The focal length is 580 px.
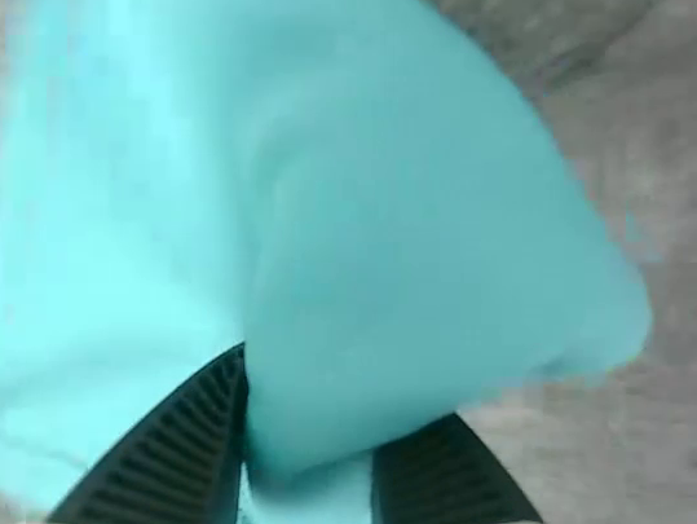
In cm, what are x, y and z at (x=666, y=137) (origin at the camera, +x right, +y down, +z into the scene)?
(8.0, -3.1, 14.8)

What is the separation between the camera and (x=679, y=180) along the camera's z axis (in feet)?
0.50

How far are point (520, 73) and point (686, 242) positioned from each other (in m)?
0.07

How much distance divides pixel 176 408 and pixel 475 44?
104 millimetres

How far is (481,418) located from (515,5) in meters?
0.12

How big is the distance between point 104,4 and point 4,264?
0.08m

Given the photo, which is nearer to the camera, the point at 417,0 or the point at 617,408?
the point at 417,0

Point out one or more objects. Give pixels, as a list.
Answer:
- teal shirt [349,211]

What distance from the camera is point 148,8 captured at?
0.433 feet

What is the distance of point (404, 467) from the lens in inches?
3.68

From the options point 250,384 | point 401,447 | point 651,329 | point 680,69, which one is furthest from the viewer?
point 651,329

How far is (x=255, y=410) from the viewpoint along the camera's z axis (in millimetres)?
118

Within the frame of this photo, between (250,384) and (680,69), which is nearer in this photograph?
(250,384)

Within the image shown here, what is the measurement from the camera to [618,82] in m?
0.14

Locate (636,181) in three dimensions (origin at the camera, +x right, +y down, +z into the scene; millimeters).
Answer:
(75, -21, 153)

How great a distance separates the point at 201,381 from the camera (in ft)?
0.37

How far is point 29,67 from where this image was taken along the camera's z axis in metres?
0.15

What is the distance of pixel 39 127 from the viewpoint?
0.486 feet
